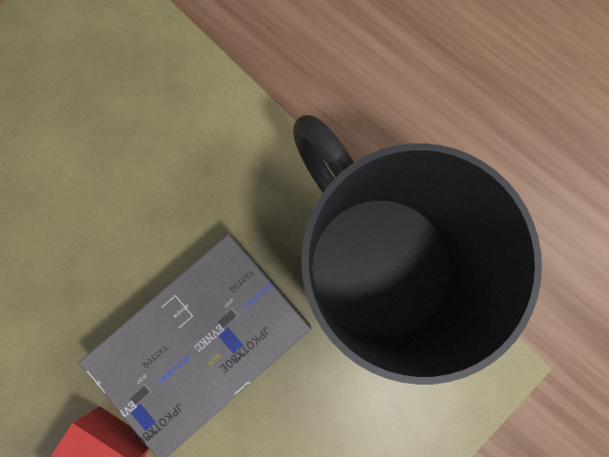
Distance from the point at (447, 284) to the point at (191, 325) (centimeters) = 14 cm
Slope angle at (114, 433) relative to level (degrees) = 90°
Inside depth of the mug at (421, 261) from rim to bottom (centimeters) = 10 cm
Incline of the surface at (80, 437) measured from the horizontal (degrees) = 0°
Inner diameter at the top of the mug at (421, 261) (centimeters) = 8 cm
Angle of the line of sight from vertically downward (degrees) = 6°
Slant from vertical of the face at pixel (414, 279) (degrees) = 90°
